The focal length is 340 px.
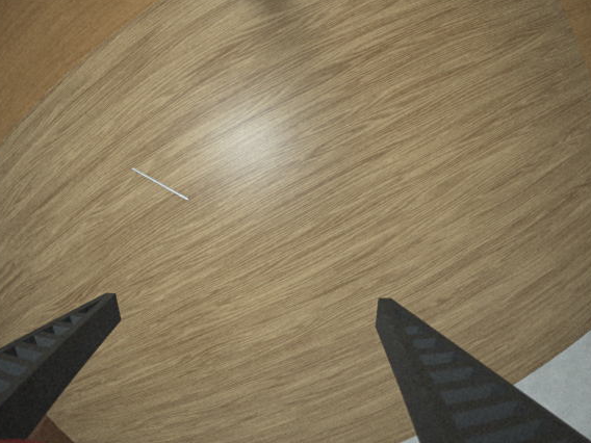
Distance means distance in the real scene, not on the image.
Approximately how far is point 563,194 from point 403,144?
0.28m

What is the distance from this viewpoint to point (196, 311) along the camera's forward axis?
446mm

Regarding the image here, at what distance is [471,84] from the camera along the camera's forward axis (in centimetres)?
36.5

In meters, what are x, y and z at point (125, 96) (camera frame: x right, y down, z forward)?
(-0.209, -0.156, 0.365)

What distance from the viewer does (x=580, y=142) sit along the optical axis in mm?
382

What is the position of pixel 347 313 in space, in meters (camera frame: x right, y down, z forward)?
(0.070, 0.125, 0.449)

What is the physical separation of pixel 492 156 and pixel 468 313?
0.23 metres

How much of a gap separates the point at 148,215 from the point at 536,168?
53.2 cm

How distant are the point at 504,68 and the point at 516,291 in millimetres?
329

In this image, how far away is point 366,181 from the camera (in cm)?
39.9

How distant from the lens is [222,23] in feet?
1.13

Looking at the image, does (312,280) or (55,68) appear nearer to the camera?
(312,280)

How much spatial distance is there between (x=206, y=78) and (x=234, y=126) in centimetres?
6.7

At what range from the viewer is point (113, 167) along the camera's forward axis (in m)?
0.39

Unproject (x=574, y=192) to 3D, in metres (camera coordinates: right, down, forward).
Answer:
(0.433, -0.046, 0.404)

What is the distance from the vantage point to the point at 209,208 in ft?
1.33

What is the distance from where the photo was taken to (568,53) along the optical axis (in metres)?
0.35

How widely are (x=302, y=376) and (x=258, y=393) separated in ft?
0.26

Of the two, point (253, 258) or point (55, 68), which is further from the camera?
point (55, 68)

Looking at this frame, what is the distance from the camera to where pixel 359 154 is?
1.281ft
